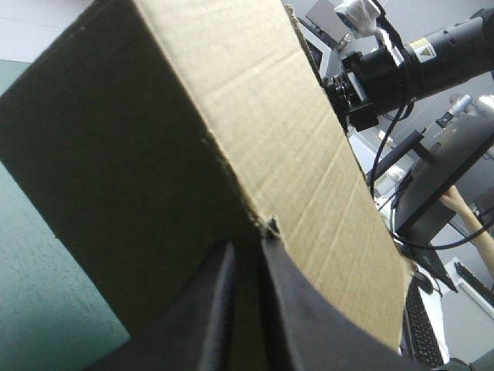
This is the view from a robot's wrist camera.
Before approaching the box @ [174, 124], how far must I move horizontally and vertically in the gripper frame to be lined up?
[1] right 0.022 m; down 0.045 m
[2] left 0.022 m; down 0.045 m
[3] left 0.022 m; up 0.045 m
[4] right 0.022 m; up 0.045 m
3
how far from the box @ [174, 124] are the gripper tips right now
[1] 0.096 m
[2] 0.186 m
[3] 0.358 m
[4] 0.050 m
4
